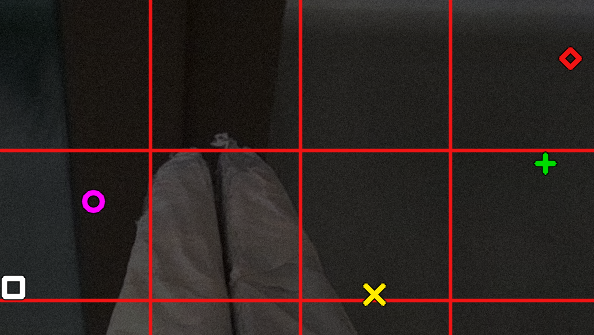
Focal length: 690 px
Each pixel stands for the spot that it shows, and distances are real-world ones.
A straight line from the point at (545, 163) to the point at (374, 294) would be 0.55 m long.
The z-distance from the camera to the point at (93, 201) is 0.53 m.
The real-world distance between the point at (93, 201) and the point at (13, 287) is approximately 0.77 m.
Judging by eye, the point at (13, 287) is 1.18 m from the camera.
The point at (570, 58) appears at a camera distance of 1.96 m.
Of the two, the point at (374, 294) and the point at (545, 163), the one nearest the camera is the point at (374, 294).
